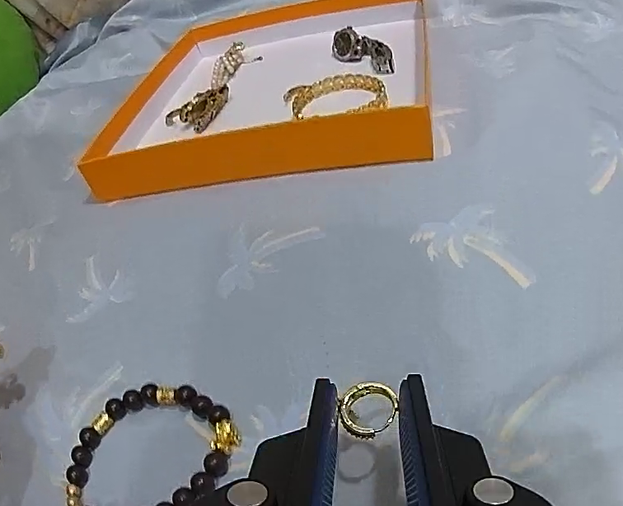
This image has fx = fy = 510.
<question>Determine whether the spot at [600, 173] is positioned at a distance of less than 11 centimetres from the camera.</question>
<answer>no</answer>
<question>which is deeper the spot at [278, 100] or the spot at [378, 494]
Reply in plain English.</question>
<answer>That's the spot at [278, 100].</answer>
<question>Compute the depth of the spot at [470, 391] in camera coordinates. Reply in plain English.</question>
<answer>15.4 centimetres from the camera.</answer>
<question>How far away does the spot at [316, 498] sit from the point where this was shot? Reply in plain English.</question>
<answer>It's about 7.8 centimetres away.</answer>
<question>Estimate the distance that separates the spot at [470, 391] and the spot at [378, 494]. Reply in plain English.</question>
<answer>4.5 centimetres</answer>
